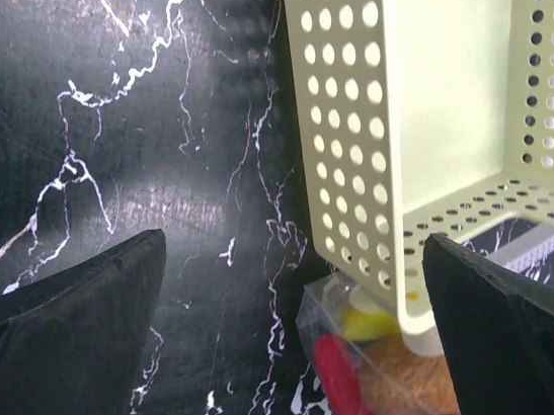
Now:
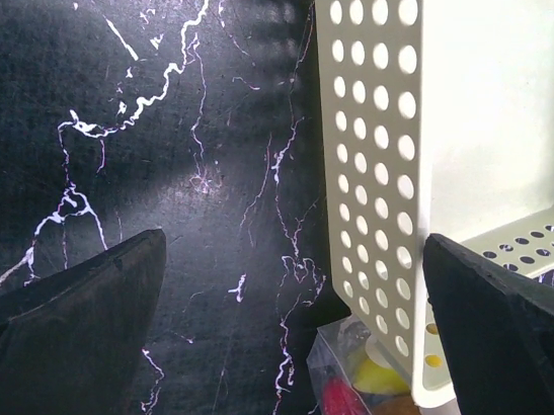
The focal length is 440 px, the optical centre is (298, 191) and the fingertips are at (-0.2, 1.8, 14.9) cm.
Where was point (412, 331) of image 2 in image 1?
[394, 275]
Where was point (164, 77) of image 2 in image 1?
[152, 50]
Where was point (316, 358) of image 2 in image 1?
[305, 317]
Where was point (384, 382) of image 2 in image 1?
[370, 326]
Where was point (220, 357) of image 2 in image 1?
[215, 322]
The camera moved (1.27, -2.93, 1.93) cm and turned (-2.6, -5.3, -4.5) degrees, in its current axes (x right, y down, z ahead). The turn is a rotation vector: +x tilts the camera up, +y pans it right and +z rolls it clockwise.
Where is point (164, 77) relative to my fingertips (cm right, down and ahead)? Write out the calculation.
In image 1: (152, 50)
Lens distortion: small
Without the rotation = (152, 50) rotated by (2.6, 5.3, 4.5) degrees = (206, 22)
Shift in y = 22 − 77 = -55 px
Pixels from centre = 22 − 191 = -169 px
Depth = (focal length × move down − pixels from centre × move ahead) ÷ shift = (440 × (-2.93) − (-169) × 1.93) ÷ (-55) = (-1289.2 − (-326.17)) ÷ (-55) = -963.03 ÷ (-55) = 17.5 cm
Right of the camera = (x − centre x) × depth ÷ focal length = (164 − 298) × 17.5 ÷ 440 = -5.3 cm
Down from the camera = (y − centre y) × depth ÷ focal length = (77 − 191) × 17.5 ÷ 440 = -4.5 cm
From the fingertips = (right, down, depth) − fingertips = (-5.3, -4.5, 17.5) − (-0.2, 1.8, 14.9) = (-5.1, -6.3, 2.6) cm
Between the fingers? no
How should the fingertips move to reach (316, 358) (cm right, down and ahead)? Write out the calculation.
In image 1: (305, 317)
Lens distortion: small
Without the rotation = (305, 317) rotated by (2.6, 5.3, 4.5) degrees = (336, 298)
Shift in y = 298 − 358 = -60 px
Pixels from centre = 298 − 191 = 107 px
Depth = (focal length × move down − pixels from centre × move ahead) ÷ shift = (440 × (-2.93) − 107 × 1.93) ÷ (-60) = (-1289.2 − 206.51) ÷ (-60) = -1495.71 ÷ (-60) = 24.9 cm
Right of the camera = (x − centre x) × depth ÷ focal length = (316 − 298) × 24.9 ÷ 440 = 1.0 cm
Down from the camera = (y − centre y) × depth ÷ focal length = (358 − 191) × 24.9 ÷ 440 = 9.5 cm
From the fingertips = (right, down, depth) − fingertips = (1.0, 9.5, 24.9) − (-0.2, 1.8, 14.9) = (1.2, 7.7, 10.0) cm
Between the fingers? no
